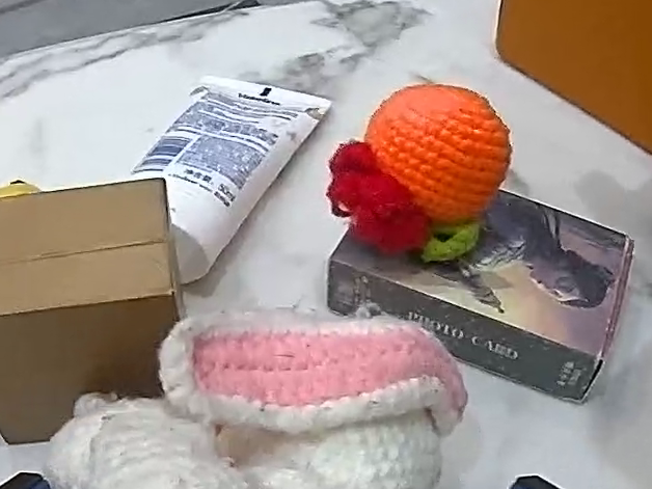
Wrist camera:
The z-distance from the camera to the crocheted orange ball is twenty-one centimetres.
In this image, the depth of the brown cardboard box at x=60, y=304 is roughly eighteen centimetres.
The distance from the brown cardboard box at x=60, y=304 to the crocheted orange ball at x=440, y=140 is eleven centimetres.
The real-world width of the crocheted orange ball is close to four centimetres.
